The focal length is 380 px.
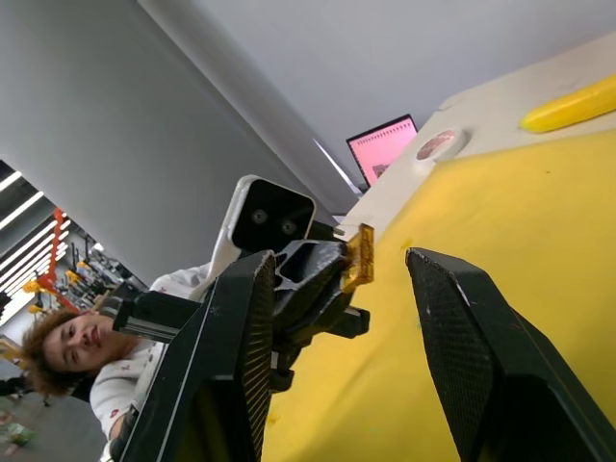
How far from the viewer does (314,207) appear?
0.730 ft

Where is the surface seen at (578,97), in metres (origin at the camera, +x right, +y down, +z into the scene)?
(0.338, -0.161, 0.455)

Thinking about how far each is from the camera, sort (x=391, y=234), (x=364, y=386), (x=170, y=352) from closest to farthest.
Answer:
(x=170, y=352) → (x=364, y=386) → (x=391, y=234)

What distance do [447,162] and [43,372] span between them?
3.590ft

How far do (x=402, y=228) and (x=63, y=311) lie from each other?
979mm

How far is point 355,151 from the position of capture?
4.370ft

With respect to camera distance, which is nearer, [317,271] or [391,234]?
[317,271]

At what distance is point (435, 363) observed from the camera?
0.283 feet

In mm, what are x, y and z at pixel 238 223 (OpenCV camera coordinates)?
(-37, -3, 209)

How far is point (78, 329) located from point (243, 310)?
1110mm

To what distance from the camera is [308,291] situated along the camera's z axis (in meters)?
0.127

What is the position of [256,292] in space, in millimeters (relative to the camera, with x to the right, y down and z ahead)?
(-10, 13, 76)

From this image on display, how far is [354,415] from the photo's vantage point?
321 millimetres

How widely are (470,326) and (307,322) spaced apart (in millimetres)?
77

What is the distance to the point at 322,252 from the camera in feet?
0.407

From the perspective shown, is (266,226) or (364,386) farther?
(364,386)

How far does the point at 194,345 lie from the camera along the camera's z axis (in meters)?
0.063

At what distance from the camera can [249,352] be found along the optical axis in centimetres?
6.4

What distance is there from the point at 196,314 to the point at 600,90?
1.807 feet

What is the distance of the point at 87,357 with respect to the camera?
0.973 meters

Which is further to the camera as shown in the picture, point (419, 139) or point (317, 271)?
point (419, 139)

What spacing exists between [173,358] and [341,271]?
64 millimetres

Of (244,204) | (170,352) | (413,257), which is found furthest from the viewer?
(244,204)
